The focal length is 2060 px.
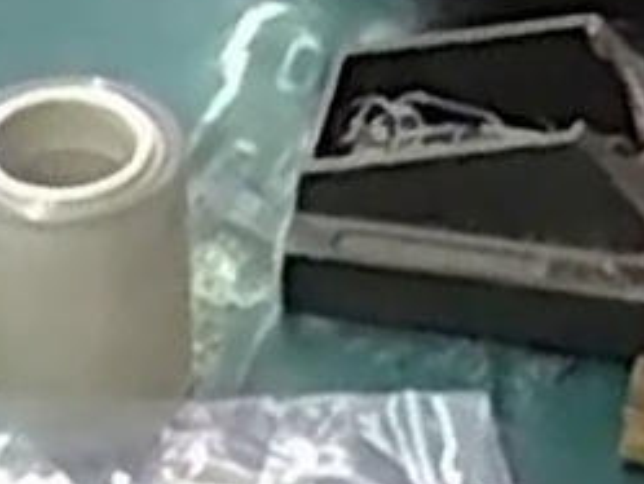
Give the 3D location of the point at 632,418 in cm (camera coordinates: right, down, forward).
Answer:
(6.4, 3.6, 43.4)

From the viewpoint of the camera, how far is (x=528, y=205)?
0.453 meters

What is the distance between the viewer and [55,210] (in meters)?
0.399

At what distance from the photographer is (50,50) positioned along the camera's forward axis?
1.782 ft

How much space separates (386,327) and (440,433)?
0.154 ft

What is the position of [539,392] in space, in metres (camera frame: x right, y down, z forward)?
(0.047, 0.032, 0.450)

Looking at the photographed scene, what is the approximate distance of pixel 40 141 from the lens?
1.401 ft

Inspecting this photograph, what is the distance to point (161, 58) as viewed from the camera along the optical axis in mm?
545

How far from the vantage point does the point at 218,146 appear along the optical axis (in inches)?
20.23

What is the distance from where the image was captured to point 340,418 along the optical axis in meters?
0.423

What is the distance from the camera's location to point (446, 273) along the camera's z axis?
0.459m

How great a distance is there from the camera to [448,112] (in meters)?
0.489

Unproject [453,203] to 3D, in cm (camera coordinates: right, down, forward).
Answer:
(2.9, -0.9, 45.6)
